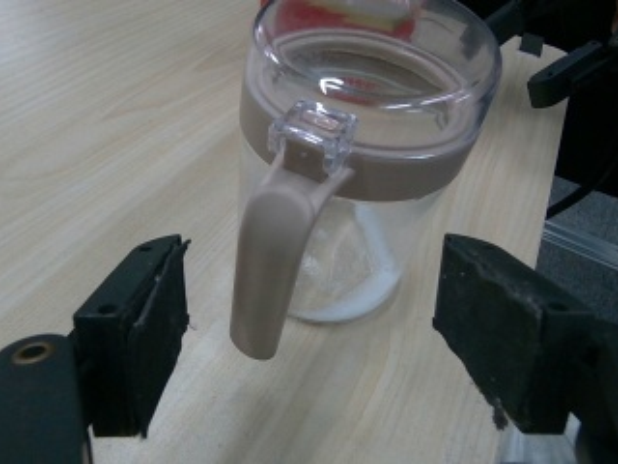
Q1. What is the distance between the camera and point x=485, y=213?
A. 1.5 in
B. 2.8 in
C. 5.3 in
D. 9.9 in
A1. D. 9.9 in

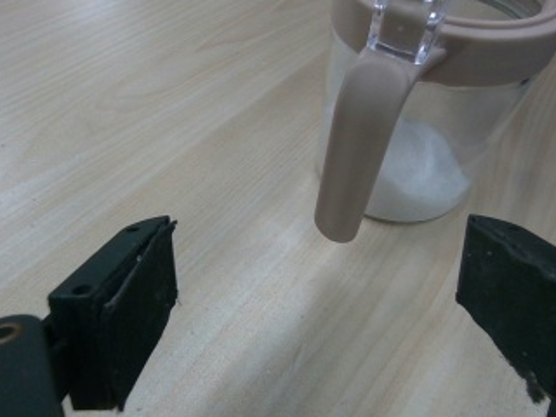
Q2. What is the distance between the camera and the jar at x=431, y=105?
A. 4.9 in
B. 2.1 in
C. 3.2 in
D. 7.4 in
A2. A. 4.9 in

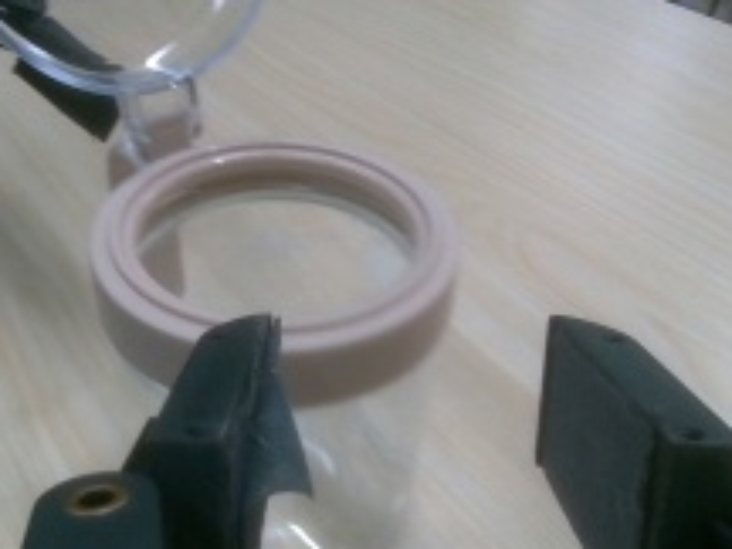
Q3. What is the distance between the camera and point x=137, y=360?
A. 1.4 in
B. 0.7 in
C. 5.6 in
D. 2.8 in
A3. C. 5.6 in

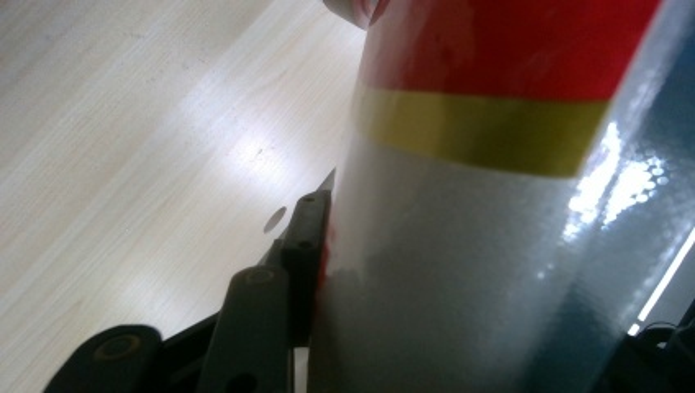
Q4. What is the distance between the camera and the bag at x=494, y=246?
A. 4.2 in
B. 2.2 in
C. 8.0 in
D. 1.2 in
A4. B. 2.2 in

